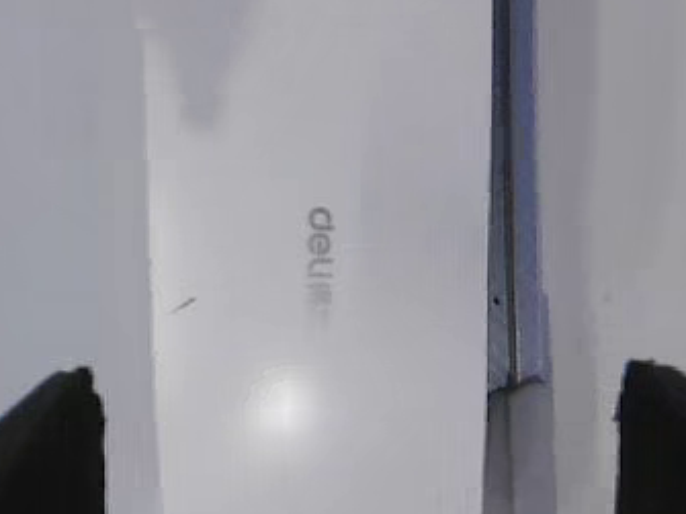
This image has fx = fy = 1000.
Q1. Tell me the distance from the viewpoint to the eraser seen at (316, 293).
[a] 52 mm [b] 96 mm [c] 176 mm [d] 28 mm
A1. c

Q2. Does the surface at (289, 84) fall at a range of less than 75 mm from the camera?
[a] No [b] Yes
A2. a

Q3. Estimate the camera's range to the surface at (619, 115).
[a] 349 mm [b] 128 mm [c] 212 mm
A3. c

Q4. What's the range from the camera to the surface at (146, 3)?
[a] 81 mm [b] 118 mm [c] 247 mm [d] 170 mm
A4. d

